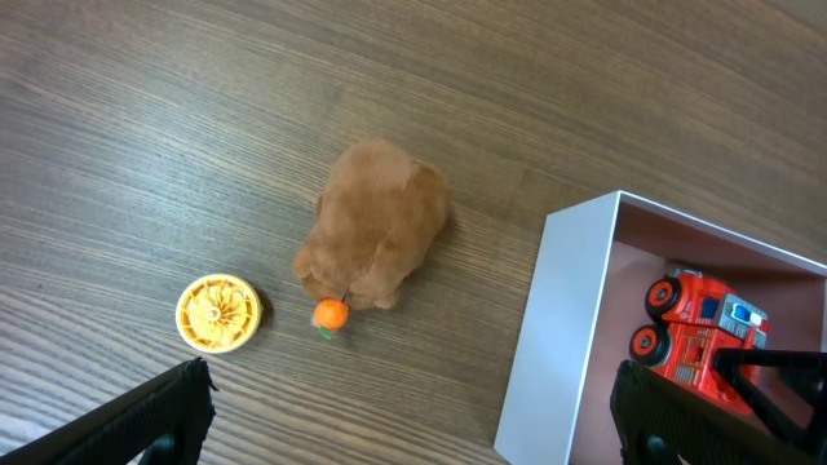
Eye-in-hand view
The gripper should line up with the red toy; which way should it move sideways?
right
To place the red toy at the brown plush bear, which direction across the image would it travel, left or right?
left
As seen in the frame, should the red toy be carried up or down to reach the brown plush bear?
up
